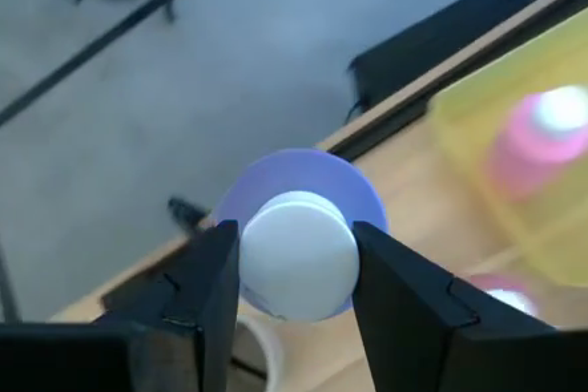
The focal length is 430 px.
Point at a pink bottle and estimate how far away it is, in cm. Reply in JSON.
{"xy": [554, 128], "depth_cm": 25.6}
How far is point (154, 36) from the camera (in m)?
1.678
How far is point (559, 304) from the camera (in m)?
0.361
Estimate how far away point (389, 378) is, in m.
0.079
